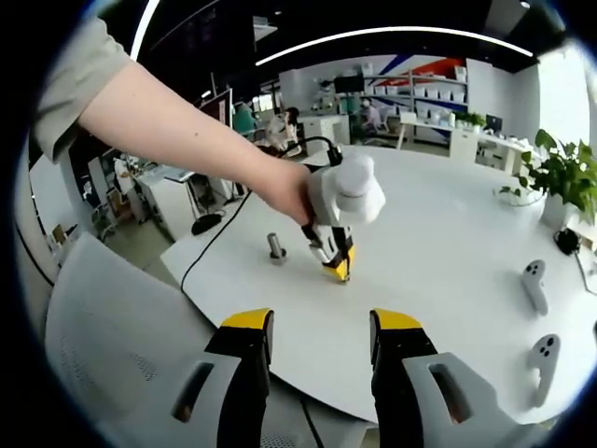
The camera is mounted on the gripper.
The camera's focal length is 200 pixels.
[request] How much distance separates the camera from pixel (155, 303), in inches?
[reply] about 9.9in
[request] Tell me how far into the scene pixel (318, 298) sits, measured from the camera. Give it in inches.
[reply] about 12.5in
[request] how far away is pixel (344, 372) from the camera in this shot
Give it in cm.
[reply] about 20.5cm
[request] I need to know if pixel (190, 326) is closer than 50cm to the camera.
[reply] yes
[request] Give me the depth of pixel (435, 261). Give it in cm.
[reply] about 33.6cm
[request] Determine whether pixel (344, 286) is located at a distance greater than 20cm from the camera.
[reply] yes
